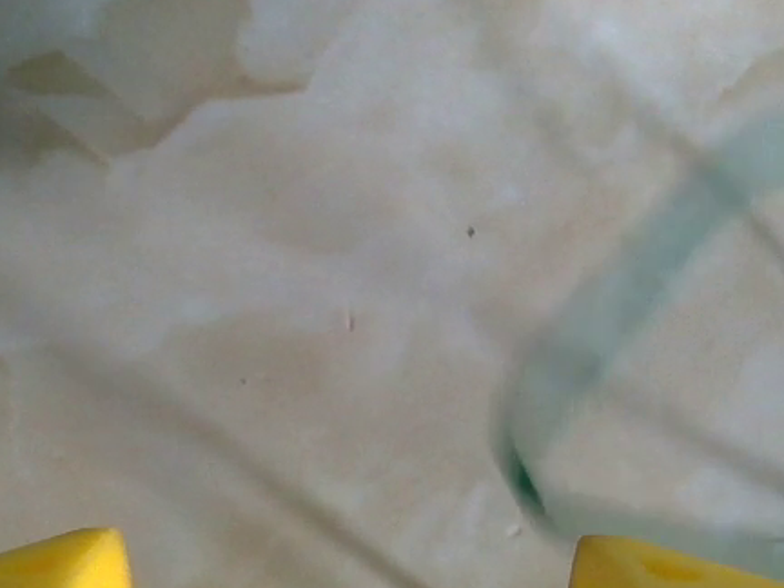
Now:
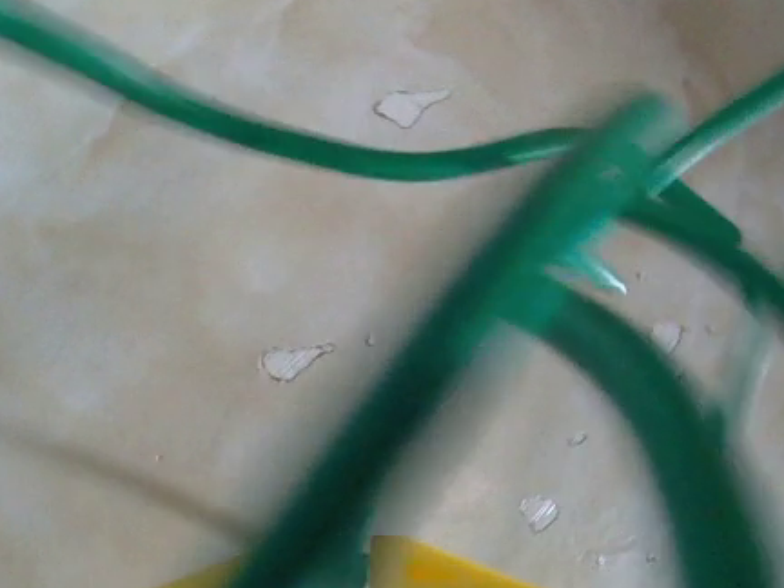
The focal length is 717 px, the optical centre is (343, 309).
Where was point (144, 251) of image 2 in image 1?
[739, 182]
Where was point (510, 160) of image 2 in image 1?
out of view
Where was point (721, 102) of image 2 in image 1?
out of view
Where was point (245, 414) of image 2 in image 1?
[777, 334]
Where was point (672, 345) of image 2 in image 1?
out of view
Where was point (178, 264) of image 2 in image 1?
[759, 200]
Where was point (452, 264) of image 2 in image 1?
out of view
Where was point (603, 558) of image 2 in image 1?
out of view
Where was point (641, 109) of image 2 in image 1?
out of view
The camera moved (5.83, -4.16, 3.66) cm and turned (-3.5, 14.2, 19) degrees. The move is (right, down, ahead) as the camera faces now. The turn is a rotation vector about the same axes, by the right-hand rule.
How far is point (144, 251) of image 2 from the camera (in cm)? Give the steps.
Same point in image 1: (739, 182)
Lens distortion: small
Corrected for the turn = (739, 182) rotated by (3.5, -14.2, -19) degrees = (476, 64)
Disparity in x = 476 - 144 = 332 px
Pixels from centre = 476 - 343 = 133 px
Depth = (focal length * move right - pixels from centre * move ahead) / disparity = (717 * 5.83 - 133 * 3.66) / 332 = (4180.11 - 486.78) / 332 = 3693.33 / 332 = 11.1 cm
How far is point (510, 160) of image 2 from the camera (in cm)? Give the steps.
Same point in image 1: out of view, so can't triangulate
Depth: about 13.9 cm
